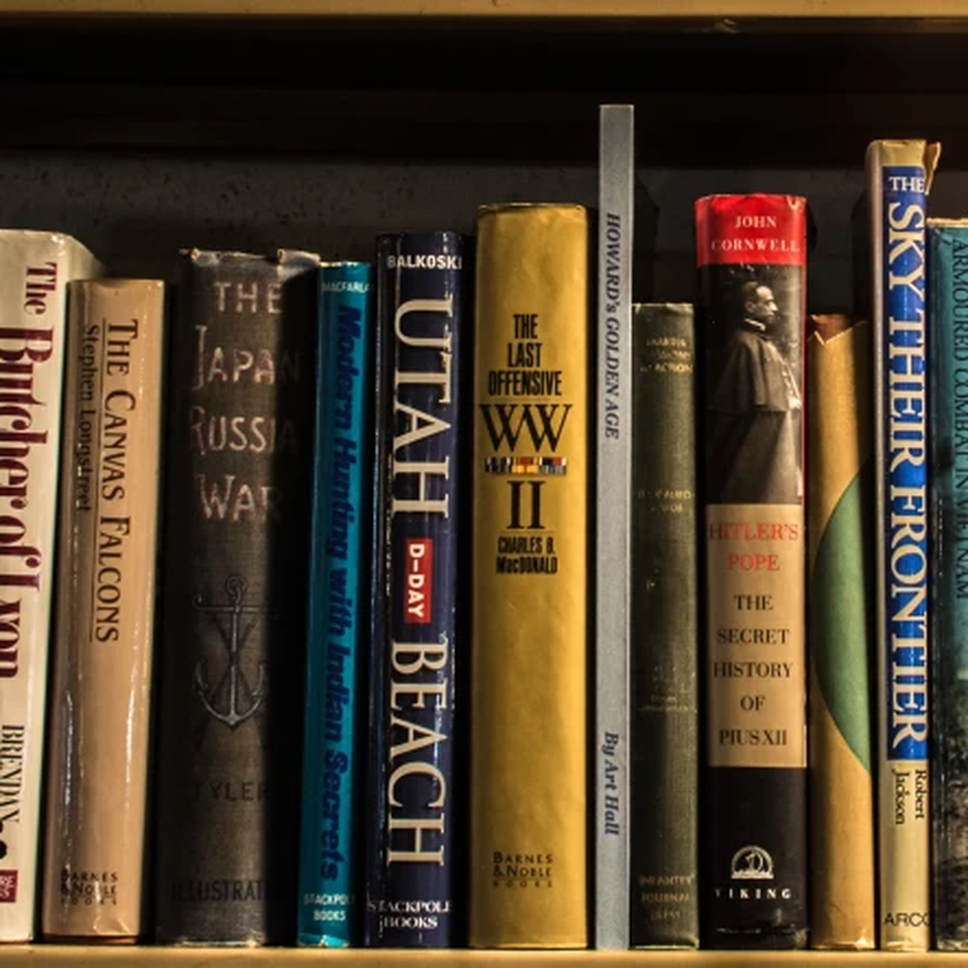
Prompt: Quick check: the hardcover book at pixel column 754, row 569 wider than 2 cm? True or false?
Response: true

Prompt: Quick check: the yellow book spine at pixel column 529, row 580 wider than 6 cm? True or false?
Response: false

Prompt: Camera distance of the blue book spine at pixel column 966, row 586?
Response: 83.8 cm

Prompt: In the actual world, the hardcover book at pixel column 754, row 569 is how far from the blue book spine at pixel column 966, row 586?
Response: 6.9 cm

